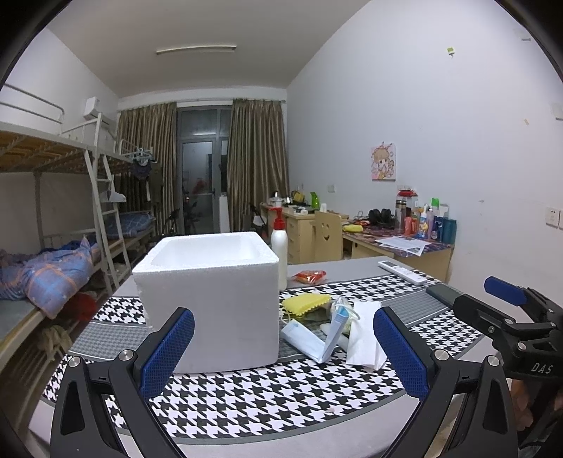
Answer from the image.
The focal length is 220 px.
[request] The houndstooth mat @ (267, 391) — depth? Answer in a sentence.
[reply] From where the picture was taken, the houndstooth mat @ (267, 391) is about 8.9 inches away.
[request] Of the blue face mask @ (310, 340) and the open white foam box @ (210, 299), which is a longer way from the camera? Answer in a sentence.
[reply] In this photo, of the blue face mask @ (310, 340) and the open white foam box @ (210, 299), the more distant one is the blue face mask.
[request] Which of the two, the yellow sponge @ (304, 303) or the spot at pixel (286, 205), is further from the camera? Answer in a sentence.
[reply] Between the yellow sponge @ (304, 303) and the spot at pixel (286, 205), the greater distance from the camera belongs to the spot at pixel (286, 205).
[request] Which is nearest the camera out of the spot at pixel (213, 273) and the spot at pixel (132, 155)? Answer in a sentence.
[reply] From the camera's viewpoint, the closer of the spot at pixel (213, 273) and the spot at pixel (132, 155) is the spot at pixel (213, 273).
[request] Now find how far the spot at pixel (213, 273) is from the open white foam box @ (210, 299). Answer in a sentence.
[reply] The distance separating the open white foam box @ (210, 299) and the spot at pixel (213, 273) is roughly 1.2 inches.
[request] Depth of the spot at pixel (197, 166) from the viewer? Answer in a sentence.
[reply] From the viewpoint of this photo, the spot at pixel (197, 166) is 141.2 inches away.
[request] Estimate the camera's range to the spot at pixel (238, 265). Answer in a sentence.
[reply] The camera's distance to the spot at pixel (238, 265) comes out to 8.8 inches.
